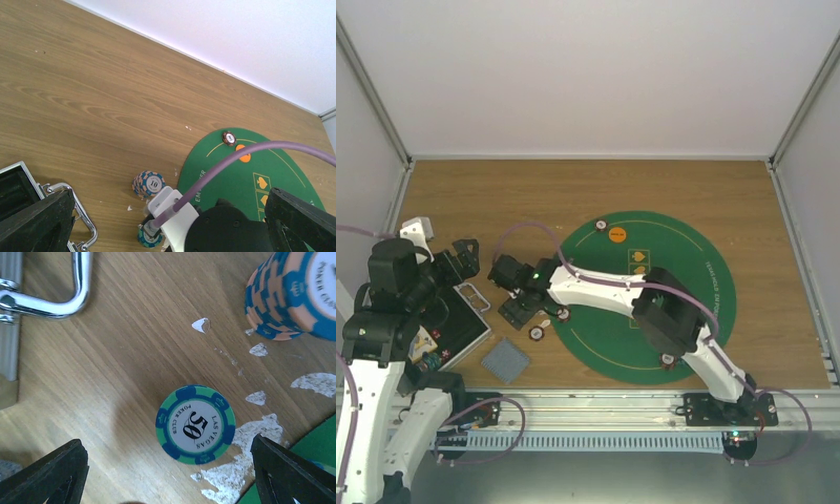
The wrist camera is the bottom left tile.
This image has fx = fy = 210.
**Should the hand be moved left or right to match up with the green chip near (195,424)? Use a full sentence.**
With respect to the fingers, the green chip near (195,424) is located on the right.

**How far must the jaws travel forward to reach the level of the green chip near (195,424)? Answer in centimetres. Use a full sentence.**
The remaining forward travel before the fingers are even with the green chip near (195,424) is 1.0 cm.

